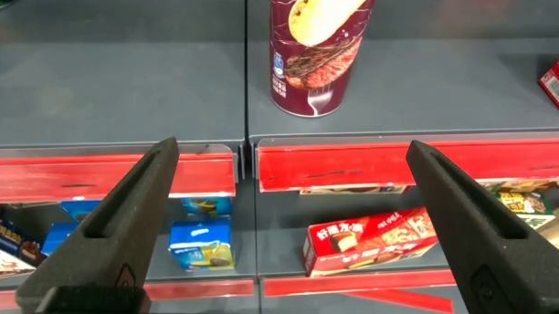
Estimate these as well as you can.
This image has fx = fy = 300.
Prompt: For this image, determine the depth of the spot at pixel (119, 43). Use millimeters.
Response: Around 314 mm.

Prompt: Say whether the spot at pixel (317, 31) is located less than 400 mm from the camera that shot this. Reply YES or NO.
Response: YES.

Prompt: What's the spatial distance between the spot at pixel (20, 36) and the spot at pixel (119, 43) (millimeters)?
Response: Around 103 mm.

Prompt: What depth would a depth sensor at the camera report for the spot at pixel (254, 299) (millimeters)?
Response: Around 548 mm.

